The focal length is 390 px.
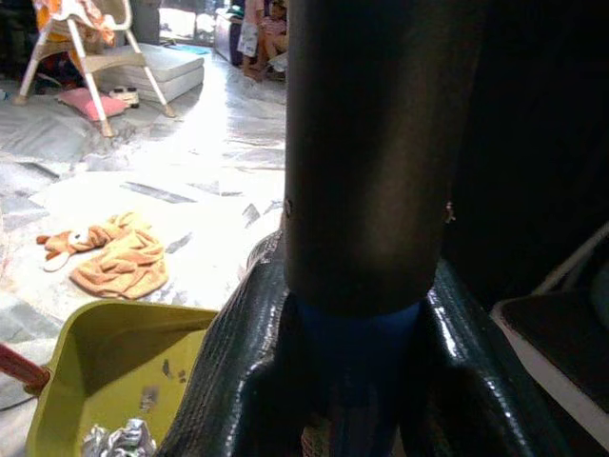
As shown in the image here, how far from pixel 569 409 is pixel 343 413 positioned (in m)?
0.748

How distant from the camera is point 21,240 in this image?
1263 millimetres

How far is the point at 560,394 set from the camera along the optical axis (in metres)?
0.636

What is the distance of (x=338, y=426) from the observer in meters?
0.069

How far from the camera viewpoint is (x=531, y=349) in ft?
2.261

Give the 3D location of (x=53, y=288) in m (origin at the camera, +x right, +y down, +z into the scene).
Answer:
(-0.724, 0.193, 1.119)

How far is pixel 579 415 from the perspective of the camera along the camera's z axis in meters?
0.611

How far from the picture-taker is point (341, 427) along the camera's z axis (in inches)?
2.73

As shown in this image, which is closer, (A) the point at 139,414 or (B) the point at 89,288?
(A) the point at 139,414

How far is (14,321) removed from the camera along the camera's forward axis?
3.313ft

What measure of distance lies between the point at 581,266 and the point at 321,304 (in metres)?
1.040

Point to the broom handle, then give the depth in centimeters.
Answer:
[23,368], 46.2 centimeters

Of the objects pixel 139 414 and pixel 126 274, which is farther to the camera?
pixel 126 274

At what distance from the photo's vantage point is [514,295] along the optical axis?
936mm

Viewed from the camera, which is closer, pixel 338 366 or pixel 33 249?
pixel 338 366

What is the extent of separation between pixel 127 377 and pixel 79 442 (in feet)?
0.331

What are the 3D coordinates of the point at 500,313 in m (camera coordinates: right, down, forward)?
(0.398, 0.184, 0.775)
